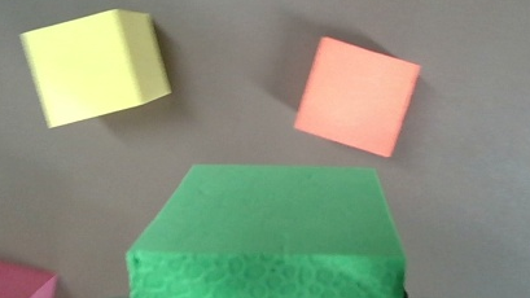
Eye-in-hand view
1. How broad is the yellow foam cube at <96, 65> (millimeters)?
Approx. 59mm.
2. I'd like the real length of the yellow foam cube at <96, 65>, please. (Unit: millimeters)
Approx. 84mm.
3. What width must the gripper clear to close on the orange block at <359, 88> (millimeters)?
Approx. 63mm.
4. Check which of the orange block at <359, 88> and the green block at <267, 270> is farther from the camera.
The orange block.
